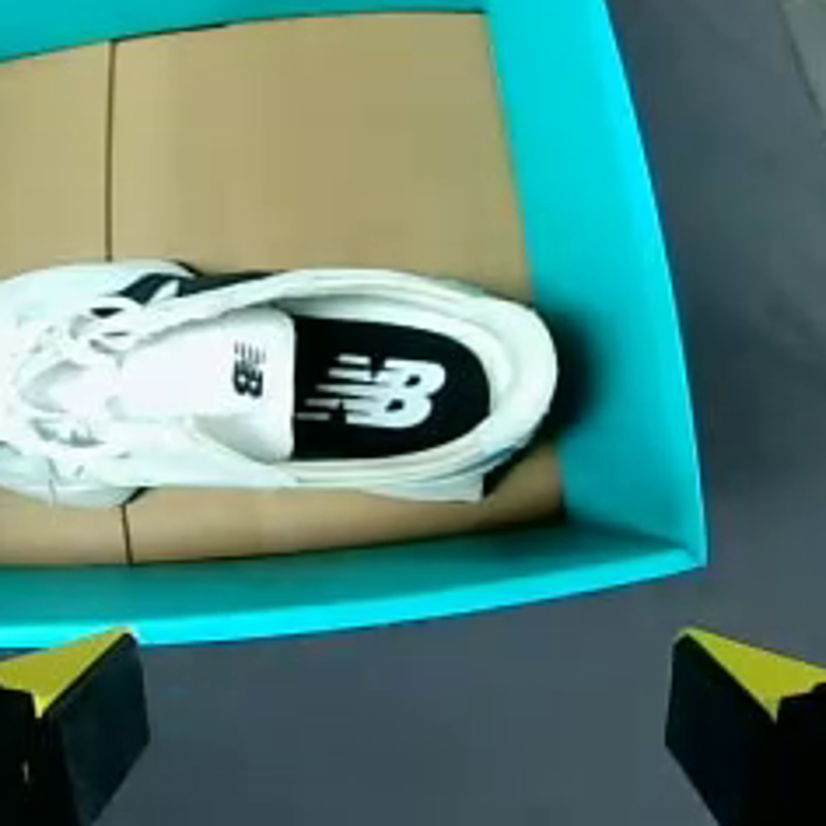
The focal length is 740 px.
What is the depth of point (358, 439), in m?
0.298
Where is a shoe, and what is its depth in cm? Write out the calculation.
Pixel: (71, 386)
Edge pixels: (225, 278), (225, 484)
Size in pixels = 484 - 278 = 206 px
Real size ≈ 7.3 cm
Depth = focal length · real size / size in pixels = 740 · 7.3 / 206 = 26.2 cm
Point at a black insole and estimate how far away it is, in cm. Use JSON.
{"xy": [383, 390], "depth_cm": 30.2}
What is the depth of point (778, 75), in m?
0.400
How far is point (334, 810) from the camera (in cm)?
32.6
